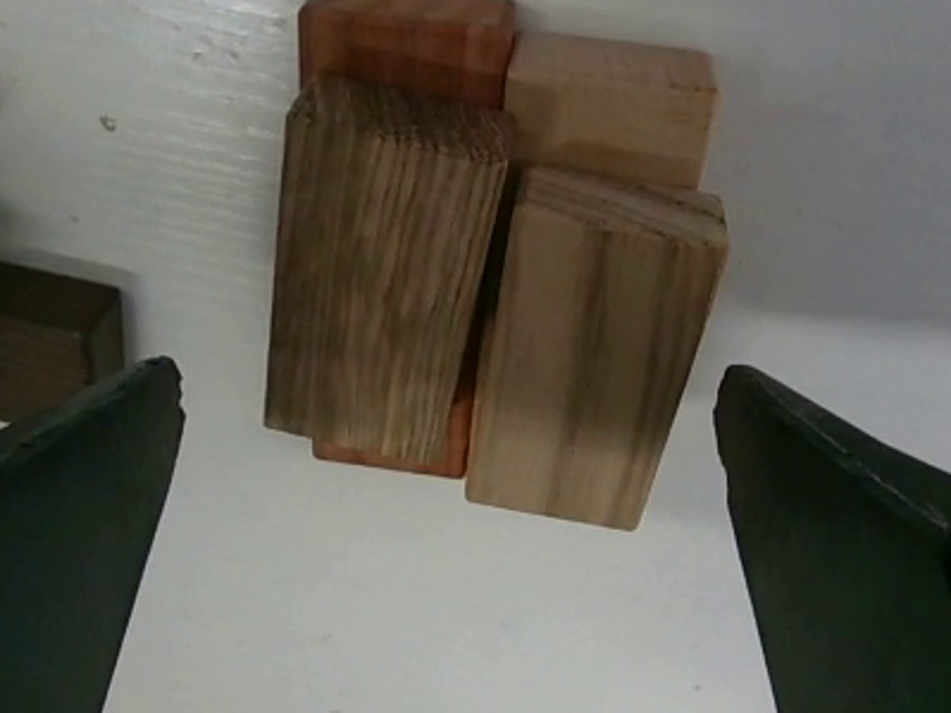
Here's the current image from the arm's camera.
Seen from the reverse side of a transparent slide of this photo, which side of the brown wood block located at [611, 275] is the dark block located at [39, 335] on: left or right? Right.
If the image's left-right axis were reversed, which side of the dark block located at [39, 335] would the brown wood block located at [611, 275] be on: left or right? Left.
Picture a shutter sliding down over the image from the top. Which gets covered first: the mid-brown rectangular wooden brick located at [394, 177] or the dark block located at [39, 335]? The mid-brown rectangular wooden brick.
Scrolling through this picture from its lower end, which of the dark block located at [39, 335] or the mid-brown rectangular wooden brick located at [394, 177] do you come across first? The dark block.
